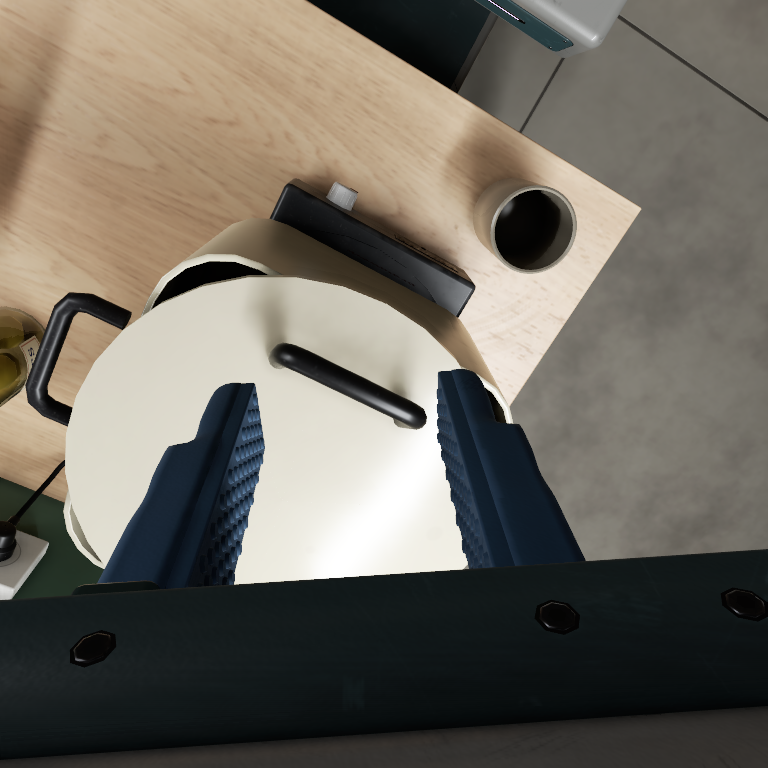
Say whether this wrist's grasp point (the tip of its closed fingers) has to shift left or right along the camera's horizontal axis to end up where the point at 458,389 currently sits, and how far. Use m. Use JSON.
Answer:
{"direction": "right", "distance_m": 0.026}

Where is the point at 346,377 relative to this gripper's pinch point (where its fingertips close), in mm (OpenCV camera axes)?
(-15, -11, 241)

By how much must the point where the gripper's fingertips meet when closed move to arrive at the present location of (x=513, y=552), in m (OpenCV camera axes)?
(0.029, 0.019, -0.067)

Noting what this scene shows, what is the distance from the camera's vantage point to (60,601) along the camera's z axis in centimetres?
7.5

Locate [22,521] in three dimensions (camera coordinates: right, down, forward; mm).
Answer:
(-438, 167, 762)

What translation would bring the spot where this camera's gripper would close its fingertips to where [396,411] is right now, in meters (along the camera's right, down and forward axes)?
(0.017, 0.011, 0.249)

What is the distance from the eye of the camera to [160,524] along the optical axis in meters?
0.107

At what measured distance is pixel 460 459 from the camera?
0.410 ft

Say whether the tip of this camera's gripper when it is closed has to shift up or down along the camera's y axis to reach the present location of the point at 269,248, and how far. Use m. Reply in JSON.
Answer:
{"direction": "up", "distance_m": 0.113}

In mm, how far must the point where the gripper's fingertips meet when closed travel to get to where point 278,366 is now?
265

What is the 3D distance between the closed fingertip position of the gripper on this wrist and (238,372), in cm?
29.7

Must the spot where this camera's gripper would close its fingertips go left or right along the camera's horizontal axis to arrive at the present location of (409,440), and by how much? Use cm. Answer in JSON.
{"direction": "right", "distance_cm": 2.8}

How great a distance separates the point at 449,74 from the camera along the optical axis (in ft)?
3.828

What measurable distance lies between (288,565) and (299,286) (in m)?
0.224

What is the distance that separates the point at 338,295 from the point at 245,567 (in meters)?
0.232

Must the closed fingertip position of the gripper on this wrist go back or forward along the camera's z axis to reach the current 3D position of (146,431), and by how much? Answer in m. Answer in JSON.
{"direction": "forward", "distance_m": 0.297}

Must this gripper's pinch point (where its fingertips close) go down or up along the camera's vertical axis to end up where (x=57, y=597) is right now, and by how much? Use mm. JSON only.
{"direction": "down", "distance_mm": 19}

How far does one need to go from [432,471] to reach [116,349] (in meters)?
0.248

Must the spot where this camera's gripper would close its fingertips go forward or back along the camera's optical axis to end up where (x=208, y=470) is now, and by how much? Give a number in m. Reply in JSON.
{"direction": "back", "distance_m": 0.041}

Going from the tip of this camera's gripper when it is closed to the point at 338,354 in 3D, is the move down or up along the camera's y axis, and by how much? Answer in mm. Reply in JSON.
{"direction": "up", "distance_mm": 28}
